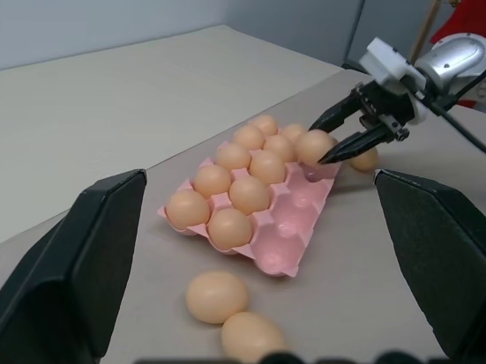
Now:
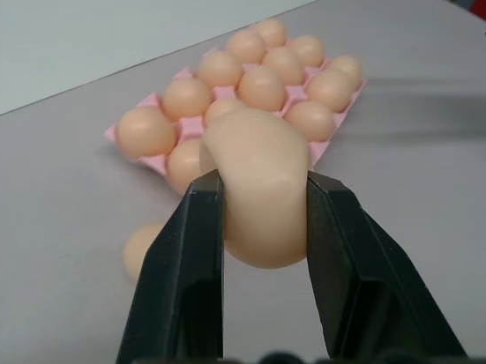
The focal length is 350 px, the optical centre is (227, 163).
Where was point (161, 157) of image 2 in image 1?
[202, 225]
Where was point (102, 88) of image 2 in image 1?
hidden
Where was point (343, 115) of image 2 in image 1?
[332, 180]
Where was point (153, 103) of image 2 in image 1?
[189, 187]
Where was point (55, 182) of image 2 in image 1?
hidden
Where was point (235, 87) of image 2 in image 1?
[247, 168]
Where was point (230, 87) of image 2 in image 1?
[244, 169]
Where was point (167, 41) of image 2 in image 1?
[185, 140]
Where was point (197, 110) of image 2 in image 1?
[222, 188]
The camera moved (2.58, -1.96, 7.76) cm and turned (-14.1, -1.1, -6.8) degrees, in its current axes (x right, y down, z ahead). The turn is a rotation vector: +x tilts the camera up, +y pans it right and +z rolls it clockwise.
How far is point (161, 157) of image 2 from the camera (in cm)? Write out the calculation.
Same point in image 1: (202, 225)
Lens distortion: small
Corrected for the turn = (202, 225) rotated by (14.1, 1.1, 6.8) degrees = (207, 135)
Shift in x = 207 − 161 = 46 px
Pixels from centre = 207 − 227 = -20 px
Depth = (focal length × move right − pixels from centre × move ahead) ÷ shift = (350 × 2.58 − (-20) × 7.76) ÷ 46 = (903 − (-155.2)) ÷ 46 = 1058.2 ÷ 46 = 23.0 cm
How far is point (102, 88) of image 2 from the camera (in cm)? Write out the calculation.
Same point in image 1: hidden, so can't triangulate
Depth by eye ≈ 29.7 cm
